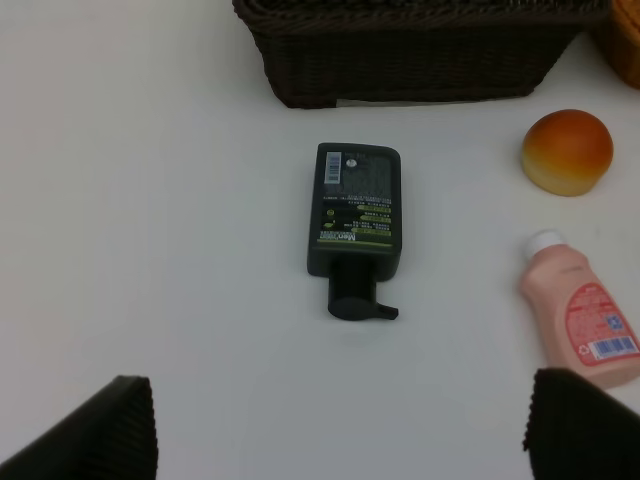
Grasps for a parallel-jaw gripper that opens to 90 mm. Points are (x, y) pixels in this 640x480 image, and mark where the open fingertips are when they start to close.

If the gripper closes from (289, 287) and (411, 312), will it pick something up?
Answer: No

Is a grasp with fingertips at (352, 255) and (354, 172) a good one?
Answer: No

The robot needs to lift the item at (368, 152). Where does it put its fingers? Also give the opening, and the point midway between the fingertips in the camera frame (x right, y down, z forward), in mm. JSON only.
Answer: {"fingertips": [[295, 229], [410, 240]], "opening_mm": 84, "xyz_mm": [20, -7, 441]}

